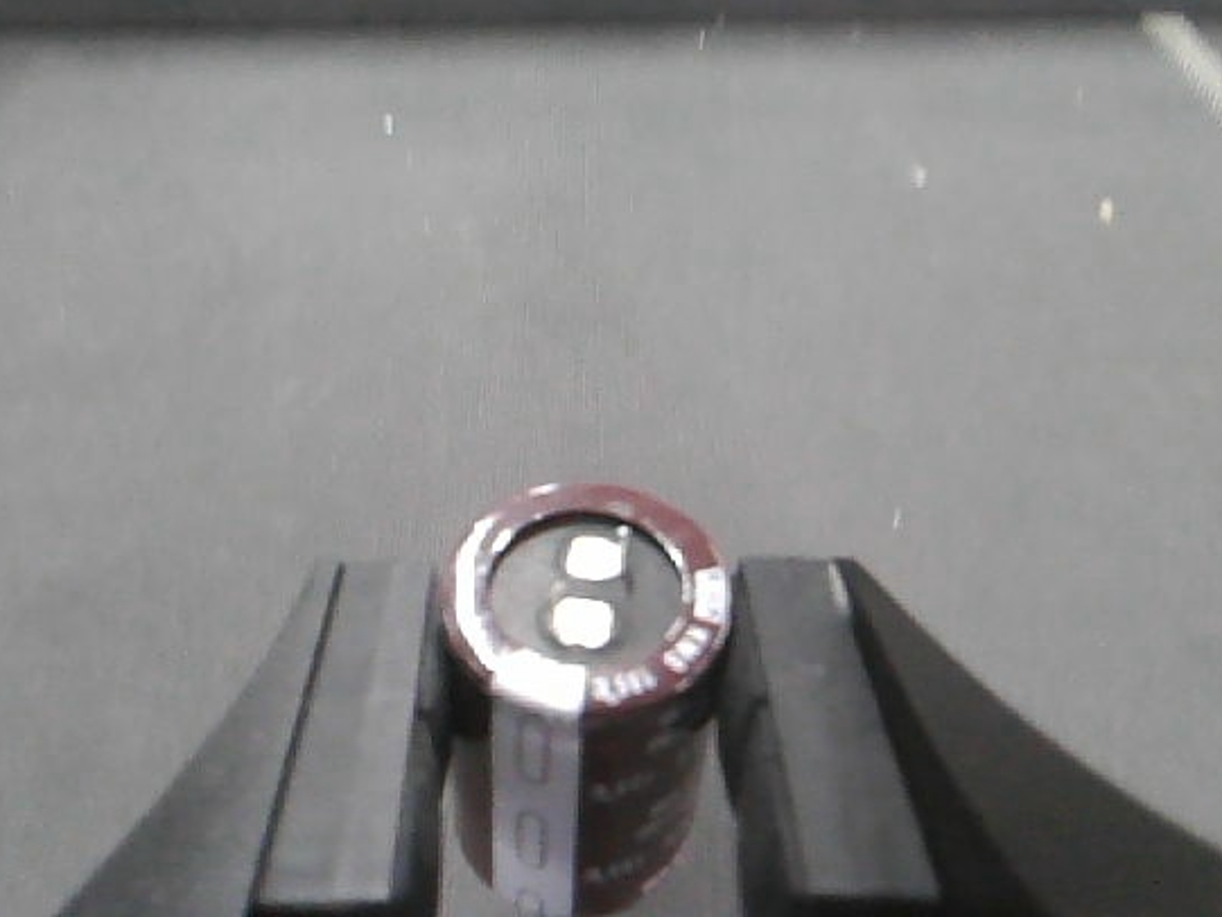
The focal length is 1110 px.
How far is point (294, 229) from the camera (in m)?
0.587
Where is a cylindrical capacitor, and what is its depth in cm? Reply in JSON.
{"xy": [588, 595], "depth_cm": 11.3}
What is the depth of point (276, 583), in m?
0.427
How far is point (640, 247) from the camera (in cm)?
57.1
